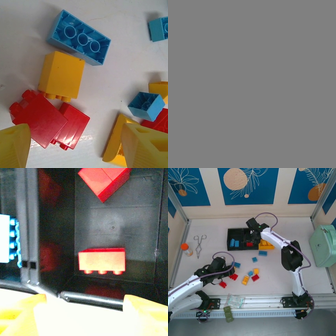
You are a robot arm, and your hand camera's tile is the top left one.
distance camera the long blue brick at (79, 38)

The long blue brick at (79, 38) lies at roughly 164 millimetres from the camera.

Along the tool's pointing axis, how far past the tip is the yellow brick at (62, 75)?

For the fingertips to be even with the yellow brick at (62, 75), the arm must advance 56 millimetres.

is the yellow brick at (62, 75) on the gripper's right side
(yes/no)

no

